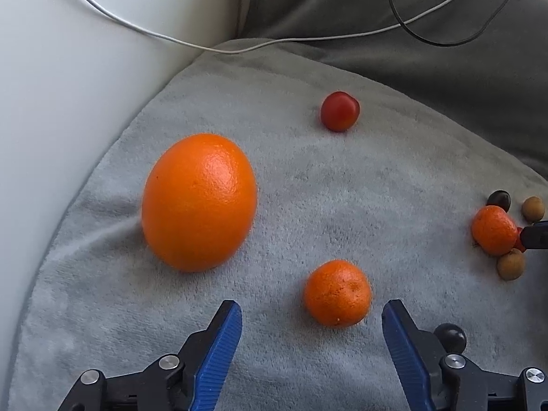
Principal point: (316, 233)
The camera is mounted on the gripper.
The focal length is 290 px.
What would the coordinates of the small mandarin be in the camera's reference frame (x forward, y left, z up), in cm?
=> (14.1, -1.3, -3.1)
